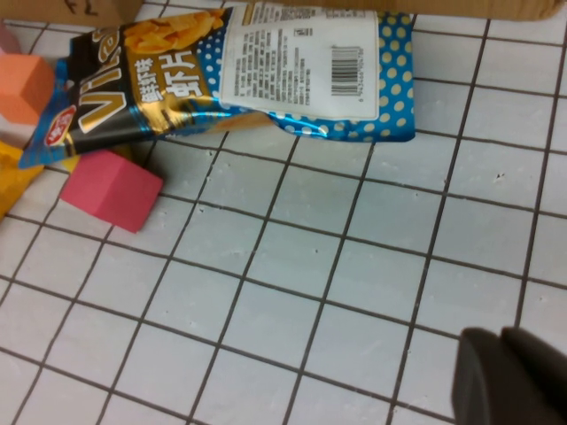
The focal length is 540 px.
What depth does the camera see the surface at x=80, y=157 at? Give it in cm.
32.7 centimetres
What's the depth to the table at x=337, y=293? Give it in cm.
28.7 centimetres
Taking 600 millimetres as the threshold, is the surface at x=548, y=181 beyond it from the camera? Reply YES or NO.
NO
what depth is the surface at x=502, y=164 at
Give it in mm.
303 millimetres
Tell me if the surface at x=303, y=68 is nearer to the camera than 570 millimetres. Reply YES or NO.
YES
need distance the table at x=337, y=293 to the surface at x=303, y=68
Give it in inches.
4.9 inches
